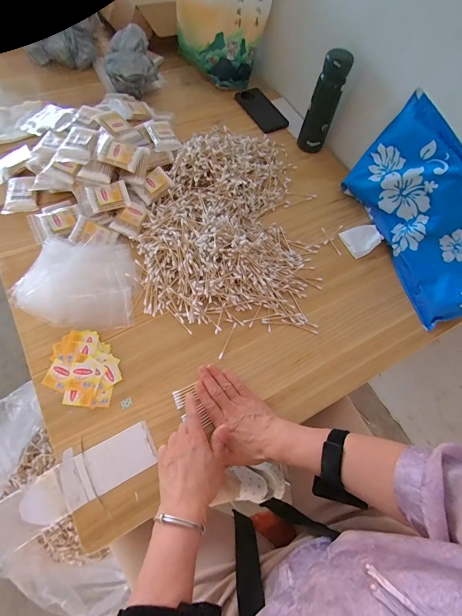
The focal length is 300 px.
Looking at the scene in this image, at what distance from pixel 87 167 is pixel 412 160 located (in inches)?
22.72

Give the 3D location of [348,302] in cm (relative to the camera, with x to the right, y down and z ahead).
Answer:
(21.3, -1.0, 54.3)

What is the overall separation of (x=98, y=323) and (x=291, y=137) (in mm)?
597

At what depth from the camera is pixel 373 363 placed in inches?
20.05

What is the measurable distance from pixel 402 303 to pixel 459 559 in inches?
15.80

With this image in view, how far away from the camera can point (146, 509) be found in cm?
41.2

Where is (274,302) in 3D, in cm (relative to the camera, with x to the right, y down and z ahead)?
(7.7, -1.0, 53.7)

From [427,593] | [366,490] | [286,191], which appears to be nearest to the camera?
[427,593]

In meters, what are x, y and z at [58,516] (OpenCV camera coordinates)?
(-0.228, 0.275, 0.394)

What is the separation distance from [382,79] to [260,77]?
34.4 centimetres

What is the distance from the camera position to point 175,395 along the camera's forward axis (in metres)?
0.47

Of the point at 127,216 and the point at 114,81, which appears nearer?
the point at 127,216

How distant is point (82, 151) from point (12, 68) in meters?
0.70

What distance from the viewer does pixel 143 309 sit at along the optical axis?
523mm

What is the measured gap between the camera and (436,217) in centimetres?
50.5

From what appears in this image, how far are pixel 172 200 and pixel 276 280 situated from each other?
260 mm

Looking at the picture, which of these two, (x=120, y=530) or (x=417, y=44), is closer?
(x=120, y=530)

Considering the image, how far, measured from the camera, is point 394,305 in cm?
54.4

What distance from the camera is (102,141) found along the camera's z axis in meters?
0.57

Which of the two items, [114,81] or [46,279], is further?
[114,81]

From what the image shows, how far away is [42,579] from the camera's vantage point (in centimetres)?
65.1

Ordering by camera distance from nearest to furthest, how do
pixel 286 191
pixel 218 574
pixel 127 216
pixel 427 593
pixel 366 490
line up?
pixel 427 593 → pixel 366 490 → pixel 218 574 → pixel 127 216 → pixel 286 191

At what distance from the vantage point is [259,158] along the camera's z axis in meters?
0.67
